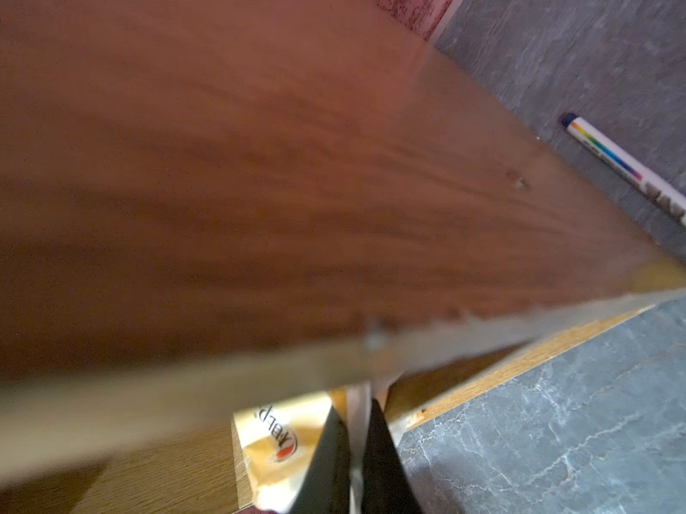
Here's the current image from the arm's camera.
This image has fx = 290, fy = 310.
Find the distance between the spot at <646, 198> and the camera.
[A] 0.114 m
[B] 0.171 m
B
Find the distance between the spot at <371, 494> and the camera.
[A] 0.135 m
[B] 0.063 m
B
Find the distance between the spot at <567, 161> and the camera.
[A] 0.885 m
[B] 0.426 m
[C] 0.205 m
C
